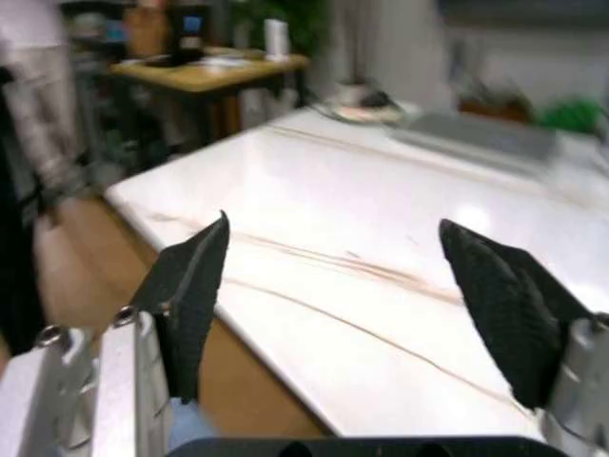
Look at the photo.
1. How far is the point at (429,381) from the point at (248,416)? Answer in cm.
About 95.9 centimeters.
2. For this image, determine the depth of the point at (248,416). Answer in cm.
About 109.3 centimeters from the camera.
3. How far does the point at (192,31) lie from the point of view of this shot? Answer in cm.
Maybe 181.9 centimeters.
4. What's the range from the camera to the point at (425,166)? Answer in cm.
Roughly 60.1 centimeters from the viewpoint.
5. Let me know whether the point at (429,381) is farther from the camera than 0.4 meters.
no
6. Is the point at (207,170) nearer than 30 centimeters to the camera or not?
no
